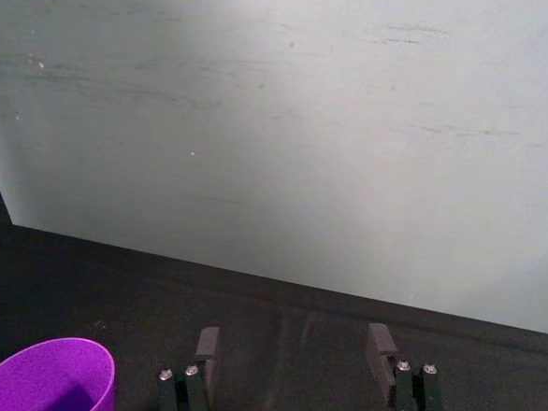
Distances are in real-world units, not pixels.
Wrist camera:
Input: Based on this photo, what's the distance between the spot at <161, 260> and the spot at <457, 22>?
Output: 52.6 cm
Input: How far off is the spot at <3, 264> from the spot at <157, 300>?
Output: 19.0 cm
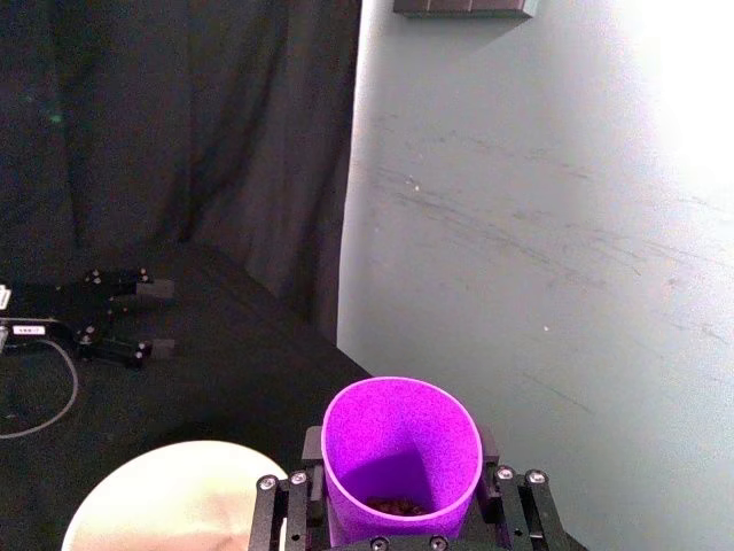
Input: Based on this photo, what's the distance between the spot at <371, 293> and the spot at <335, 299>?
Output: 9.3 cm
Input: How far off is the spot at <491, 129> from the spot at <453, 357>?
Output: 41.3 cm
